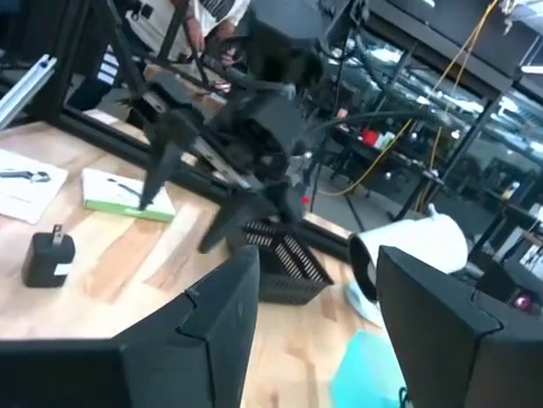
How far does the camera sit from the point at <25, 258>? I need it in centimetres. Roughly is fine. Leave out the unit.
34
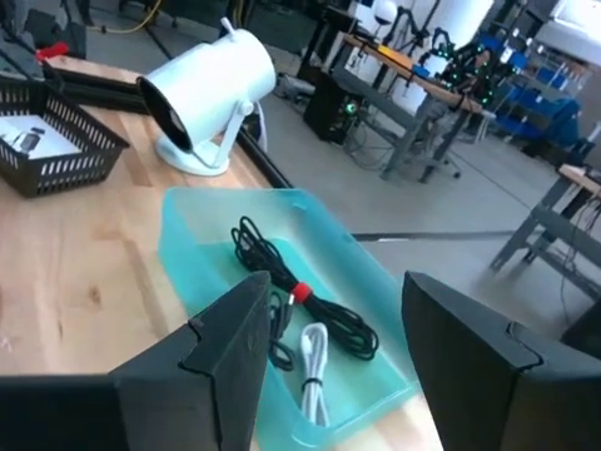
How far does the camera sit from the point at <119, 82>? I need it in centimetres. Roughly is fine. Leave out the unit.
64
